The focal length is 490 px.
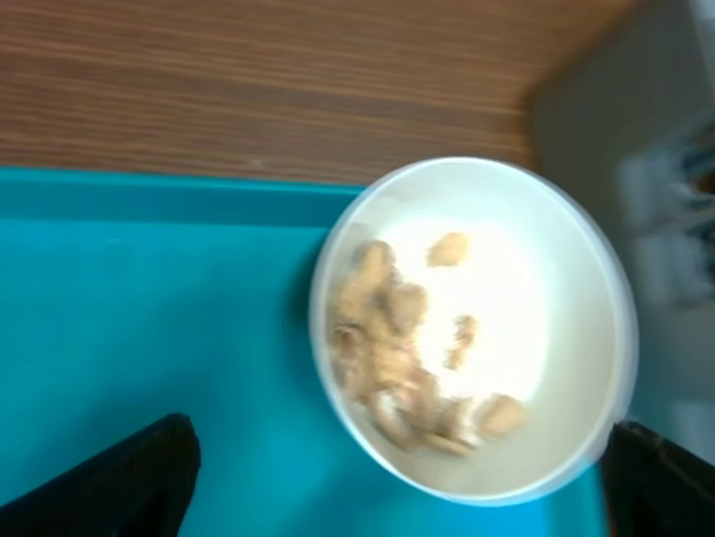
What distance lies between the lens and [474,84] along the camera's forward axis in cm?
25.0

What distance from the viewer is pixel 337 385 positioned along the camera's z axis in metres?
0.17

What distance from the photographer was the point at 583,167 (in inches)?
8.01

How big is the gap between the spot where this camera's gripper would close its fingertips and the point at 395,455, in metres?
0.08

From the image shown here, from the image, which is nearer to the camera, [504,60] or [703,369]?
[703,369]

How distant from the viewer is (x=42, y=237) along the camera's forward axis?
7.52 inches

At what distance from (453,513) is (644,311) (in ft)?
0.36

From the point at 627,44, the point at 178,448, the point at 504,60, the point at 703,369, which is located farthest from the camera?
the point at 504,60

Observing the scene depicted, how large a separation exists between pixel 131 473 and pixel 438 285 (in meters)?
0.15

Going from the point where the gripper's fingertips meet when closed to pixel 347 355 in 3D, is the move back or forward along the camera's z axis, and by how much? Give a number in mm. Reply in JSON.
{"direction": "forward", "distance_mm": 86}

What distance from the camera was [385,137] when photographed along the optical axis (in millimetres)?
232

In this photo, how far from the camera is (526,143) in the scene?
24.6 cm

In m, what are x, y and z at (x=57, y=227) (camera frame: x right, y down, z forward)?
(-0.112, -0.015, 0.193)

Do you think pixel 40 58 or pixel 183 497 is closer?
pixel 183 497

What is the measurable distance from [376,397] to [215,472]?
0.213 ft

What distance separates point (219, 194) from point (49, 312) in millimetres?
74

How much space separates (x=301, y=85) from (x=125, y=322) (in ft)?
0.42

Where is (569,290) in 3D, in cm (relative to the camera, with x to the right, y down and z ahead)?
(8.8, 0.9, 19.4)

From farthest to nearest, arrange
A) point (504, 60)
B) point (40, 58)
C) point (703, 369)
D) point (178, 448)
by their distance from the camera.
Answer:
point (504, 60) > point (40, 58) > point (703, 369) > point (178, 448)

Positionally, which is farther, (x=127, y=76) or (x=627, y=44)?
(x=127, y=76)

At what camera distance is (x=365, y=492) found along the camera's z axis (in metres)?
0.19

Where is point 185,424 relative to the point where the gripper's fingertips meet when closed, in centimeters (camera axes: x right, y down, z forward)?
(-4.1, -0.5, -0.1)

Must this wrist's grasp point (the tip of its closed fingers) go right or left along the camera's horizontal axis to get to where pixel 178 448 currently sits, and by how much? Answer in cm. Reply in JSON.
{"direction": "left", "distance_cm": 4.1}

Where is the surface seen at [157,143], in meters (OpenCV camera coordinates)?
(-0.083, -0.052, 0.211)

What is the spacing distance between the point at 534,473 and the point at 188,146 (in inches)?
7.39

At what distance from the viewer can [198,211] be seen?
19.9cm

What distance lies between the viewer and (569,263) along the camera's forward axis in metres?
0.19
